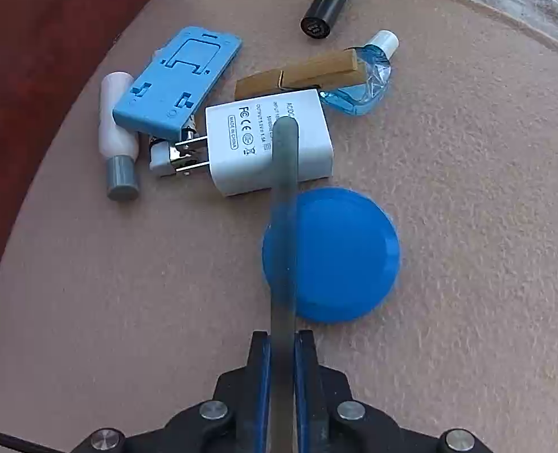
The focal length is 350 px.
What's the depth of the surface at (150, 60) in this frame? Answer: Roughly 19cm
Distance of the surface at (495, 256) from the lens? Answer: Roughly 13cm
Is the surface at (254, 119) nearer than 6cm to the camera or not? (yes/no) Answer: No
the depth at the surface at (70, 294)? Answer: Roughly 15cm
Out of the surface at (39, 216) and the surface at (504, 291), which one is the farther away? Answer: The surface at (39, 216)
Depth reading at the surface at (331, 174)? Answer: Roughly 14cm
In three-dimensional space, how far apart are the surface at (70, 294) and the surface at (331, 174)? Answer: Roughly 13cm
